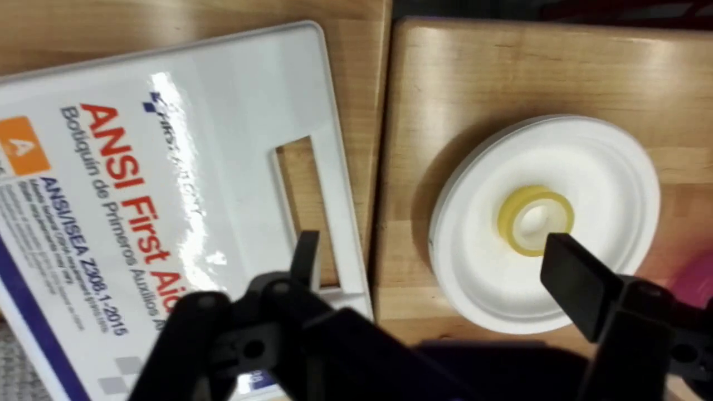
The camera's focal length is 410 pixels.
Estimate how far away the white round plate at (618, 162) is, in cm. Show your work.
True size ≈ 15.5 cm
Opposite edges: (446, 296), (639, 144)
Size in the image = √((639 − 446)² + (296 − 144)²) = 246 px
Depth = focal length × true size / size in the image = 410 × 15.5 / 246 = 25.8 cm
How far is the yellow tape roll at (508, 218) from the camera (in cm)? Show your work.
True size ≈ 4.7 cm
Opposite edges: (505, 241), (562, 195)
Size in the image = √((562 − 505)² + (241 − 195)²) = 73 px
Depth = focal length × true size / size in the image = 410 × 4.7 / 73 = 26.4 cm
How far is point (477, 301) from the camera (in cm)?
28.0
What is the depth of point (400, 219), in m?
0.28
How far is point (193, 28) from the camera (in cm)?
21.9
